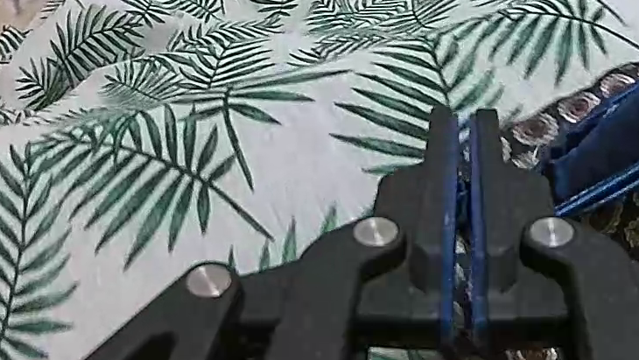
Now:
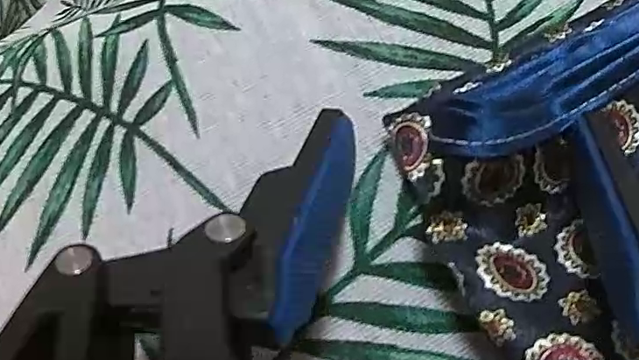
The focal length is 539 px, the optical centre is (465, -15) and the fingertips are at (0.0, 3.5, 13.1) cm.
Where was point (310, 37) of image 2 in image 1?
[328, 132]
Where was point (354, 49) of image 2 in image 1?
[357, 141]
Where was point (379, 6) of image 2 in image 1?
[375, 114]
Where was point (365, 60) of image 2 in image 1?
[364, 148]
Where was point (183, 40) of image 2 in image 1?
[242, 128]
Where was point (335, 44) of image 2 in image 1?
[345, 137]
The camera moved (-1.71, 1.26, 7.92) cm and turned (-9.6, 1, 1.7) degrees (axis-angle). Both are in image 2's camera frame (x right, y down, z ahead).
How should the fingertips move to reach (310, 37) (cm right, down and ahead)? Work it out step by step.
In image 1: (328, 132)
Lens distortion: too large to triangulate
Estimated depth ≈ 14.9 cm
Right of the camera = (x − centre x) × depth ÷ focal length = (310 − 465) × 14.9 ÷ 539 = -4.3 cm
Down from the camera = (y − centre y) × depth ÷ focal length = (37 − (-15)) × 14.9 ÷ 539 = 1.4 cm
Offset = (right, down, depth) − fingertips = (-4.3, 1.4, 14.9) − (0.0, 3.5, 13.1) = (-4.3, -2.1, 1.8) cm
If I closed now, would that point be between the fingertips? no
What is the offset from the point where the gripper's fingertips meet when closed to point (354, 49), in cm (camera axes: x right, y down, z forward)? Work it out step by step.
In image 1: (357, 141)
Lens distortion: small
With the camera's turn undone = (357, 141) rotated by (9.6, -1, -1.7) degrees = (354, 50)
Disparity in y = 50 − 49 = 1 px, too small to triangulate
Estimated depth ≈ 14.9 cm
Right of the camera = (x − centre x) × depth ÷ focal length = (354 − 465) × 14.9 ÷ 539 = -3.1 cm
Down from the camera = (y − centre y) × depth ÷ focal length = (49 − (-15)) × 14.9 ÷ 539 = 1.8 cm
Offset = (right, down, depth) − fingertips = (-3.1, 1.8, 14.9) − (0.0, 3.5, 13.1) = (-3.1, -1.7, 1.8) cm
If I closed now, would that point be between the fingertips? no
